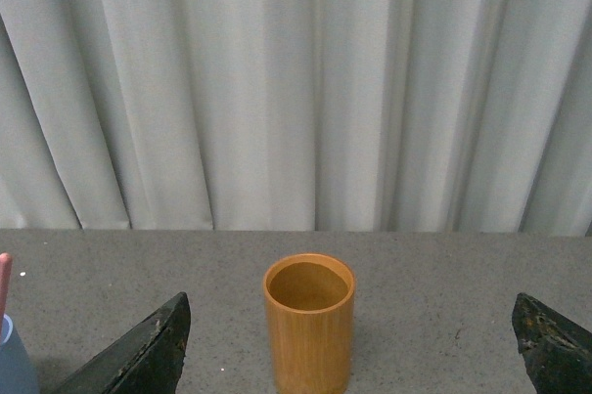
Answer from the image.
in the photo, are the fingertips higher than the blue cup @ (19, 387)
Yes.
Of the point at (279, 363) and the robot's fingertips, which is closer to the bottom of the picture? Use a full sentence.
The point at (279, 363) is closer to the bottom edge than the robot's fingertips.
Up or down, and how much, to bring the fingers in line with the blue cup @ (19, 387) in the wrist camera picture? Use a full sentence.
Relative to where the jaws point in the wrist view, the blue cup @ (19, 387) is 23.0 centimeters down.
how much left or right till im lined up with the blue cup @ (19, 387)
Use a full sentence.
Measured left/right from the fingertips, the blue cup @ (19, 387) sits 26.5 centimeters left.
